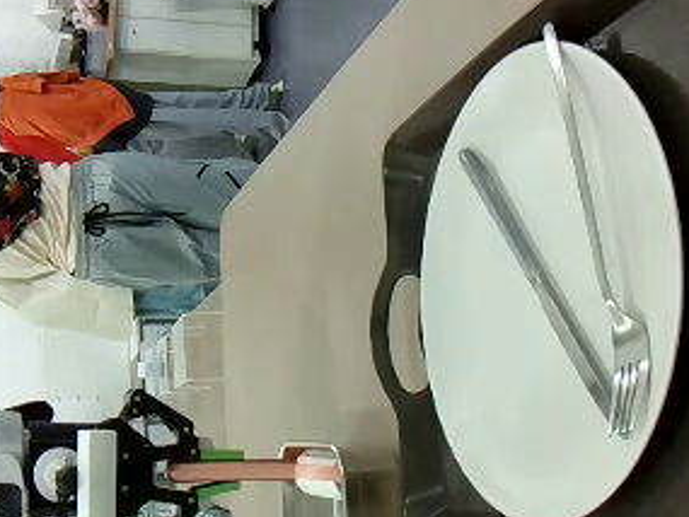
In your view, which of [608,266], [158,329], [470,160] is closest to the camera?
[608,266]

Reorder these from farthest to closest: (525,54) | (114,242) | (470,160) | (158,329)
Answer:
(158,329) → (114,242) → (470,160) → (525,54)

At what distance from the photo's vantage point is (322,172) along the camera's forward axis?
2.872ft

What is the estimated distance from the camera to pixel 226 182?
6.571 feet

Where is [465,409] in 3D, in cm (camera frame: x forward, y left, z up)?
(53.1, -7.4, -9.3)

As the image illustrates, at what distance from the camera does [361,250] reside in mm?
773

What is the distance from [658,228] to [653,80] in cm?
8.1

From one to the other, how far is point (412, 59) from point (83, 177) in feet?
4.593

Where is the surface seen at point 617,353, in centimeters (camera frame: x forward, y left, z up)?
(39.1, -12.6, -4.3)

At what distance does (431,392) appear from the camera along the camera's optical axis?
602mm

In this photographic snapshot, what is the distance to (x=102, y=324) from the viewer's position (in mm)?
3279

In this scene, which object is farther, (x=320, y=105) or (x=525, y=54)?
(x=320, y=105)

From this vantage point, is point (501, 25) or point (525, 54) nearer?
point (525, 54)

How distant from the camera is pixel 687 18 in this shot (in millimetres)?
372

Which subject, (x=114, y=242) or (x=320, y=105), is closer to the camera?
(x=320, y=105)

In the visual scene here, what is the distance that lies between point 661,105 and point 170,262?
1675 millimetres

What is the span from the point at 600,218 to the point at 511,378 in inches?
4.80

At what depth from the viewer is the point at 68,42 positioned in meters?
4.728

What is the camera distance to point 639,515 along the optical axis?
39.5 cm

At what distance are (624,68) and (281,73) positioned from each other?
12.492 ft

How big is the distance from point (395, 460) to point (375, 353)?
85 millimetres

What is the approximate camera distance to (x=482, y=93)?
509 millimetres

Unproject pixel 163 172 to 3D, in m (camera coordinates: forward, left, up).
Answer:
(1.946, 0.408, 0.196)
